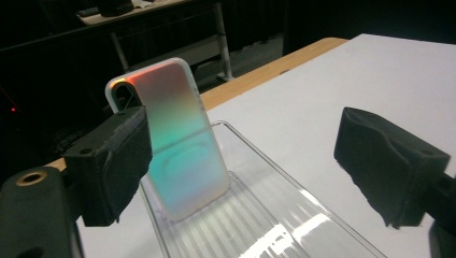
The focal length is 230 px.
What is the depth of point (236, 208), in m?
0.243
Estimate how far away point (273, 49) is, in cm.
240.3
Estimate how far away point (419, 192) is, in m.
0.066
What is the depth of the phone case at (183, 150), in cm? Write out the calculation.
Physical size ≈ 14.8 cm
Edges: (140, 69), (210, 202)
Size in the image = √((210 − 140)² + (202 − 69)²) = 150 px
Distance from the camera = focal length × physical size ÷ size in the image = 230 × 14.8 ÷ 150 = 22.7 cm
